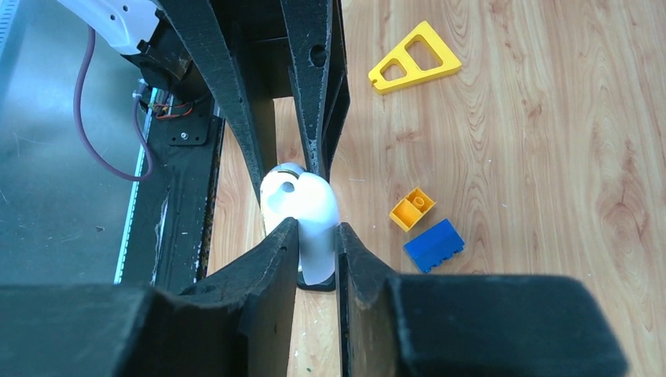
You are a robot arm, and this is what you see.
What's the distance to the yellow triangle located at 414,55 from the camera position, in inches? Estimated at 20.5 inches.
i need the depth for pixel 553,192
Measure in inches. The camera is 17.4 inches from pixel 553,192.
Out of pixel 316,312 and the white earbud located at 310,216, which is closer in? Going with the white earbud located at 310,216.
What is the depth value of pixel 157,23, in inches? Pixel 157,23 sits about 16.4 inches away.
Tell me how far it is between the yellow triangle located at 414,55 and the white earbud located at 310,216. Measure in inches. That's roughly 18.1 inches.
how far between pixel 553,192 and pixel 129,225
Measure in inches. About 24.1 inches apart.
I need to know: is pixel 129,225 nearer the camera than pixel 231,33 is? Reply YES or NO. NO.
